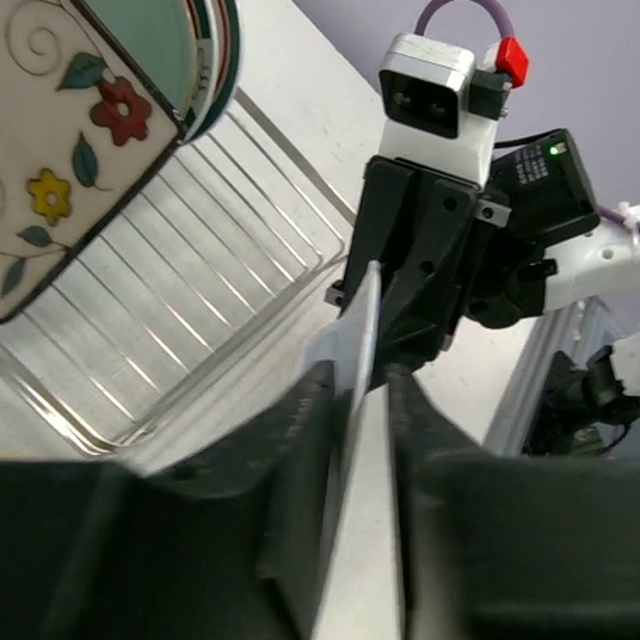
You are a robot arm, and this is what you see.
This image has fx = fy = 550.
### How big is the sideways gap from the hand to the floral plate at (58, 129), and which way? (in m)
Around 0.19 m to the left.

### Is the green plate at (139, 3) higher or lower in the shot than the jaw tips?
The green plate at (139, 3) is higher in the shot.

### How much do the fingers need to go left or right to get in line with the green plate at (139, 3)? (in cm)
I'd say 18 cm to the left.

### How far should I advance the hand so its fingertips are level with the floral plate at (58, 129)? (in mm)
About 214 mm along the axis.

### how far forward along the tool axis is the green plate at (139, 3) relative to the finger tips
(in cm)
Roughly 35 cm.

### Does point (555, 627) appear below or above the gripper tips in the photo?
In the photo, point (555, 627) is below the gripper tips.

